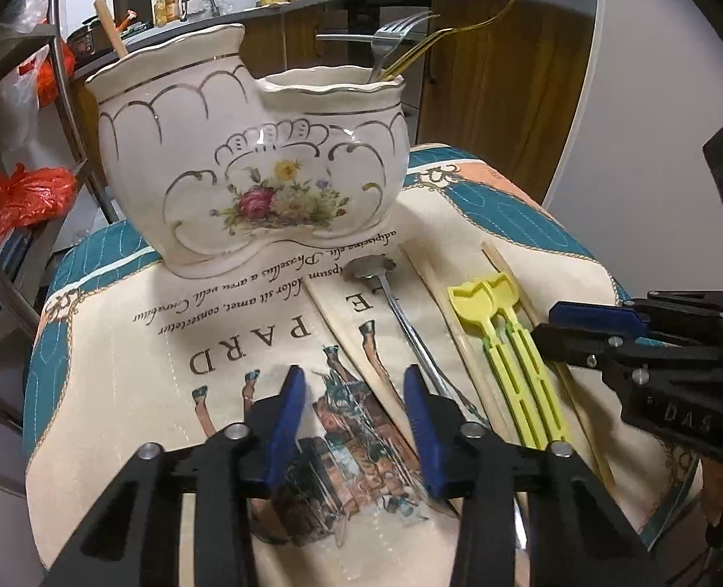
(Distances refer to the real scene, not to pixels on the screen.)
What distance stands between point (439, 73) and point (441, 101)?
0.07 metres

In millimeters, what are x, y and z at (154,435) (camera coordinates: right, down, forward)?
(-92, 63, 101)

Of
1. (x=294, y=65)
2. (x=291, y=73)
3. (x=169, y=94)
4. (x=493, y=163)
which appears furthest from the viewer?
(x=294, y=65)

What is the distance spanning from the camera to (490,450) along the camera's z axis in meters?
0.07

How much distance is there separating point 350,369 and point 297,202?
0.09 metres

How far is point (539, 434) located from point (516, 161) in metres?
0.54

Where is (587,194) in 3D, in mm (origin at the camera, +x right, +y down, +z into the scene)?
(298, -131, 300)

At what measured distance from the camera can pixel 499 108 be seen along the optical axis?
0.46 m

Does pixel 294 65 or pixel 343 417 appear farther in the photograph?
pixel 294 65

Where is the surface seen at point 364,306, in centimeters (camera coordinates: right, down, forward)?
(0.2, 0.7, 15.4)

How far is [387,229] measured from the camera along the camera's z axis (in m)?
0.20

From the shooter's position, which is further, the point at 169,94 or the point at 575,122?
the point at 575,122

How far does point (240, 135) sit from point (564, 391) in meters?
0.20

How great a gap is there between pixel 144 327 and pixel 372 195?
0.14m

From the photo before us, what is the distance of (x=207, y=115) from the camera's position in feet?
0.32

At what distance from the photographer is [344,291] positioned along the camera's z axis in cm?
15.9

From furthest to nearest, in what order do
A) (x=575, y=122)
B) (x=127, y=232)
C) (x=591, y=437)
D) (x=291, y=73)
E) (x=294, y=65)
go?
(x=294, y=65) > (x=575, y=122) > (x=127, y=232) > (x=291, y=73) > (x=591, y=437)

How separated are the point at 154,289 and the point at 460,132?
0.65 meters

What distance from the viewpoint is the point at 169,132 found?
0.303ft

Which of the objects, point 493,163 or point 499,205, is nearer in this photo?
point 499,205

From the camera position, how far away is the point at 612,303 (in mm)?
161

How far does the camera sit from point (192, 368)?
0.12m

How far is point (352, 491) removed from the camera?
0.10m
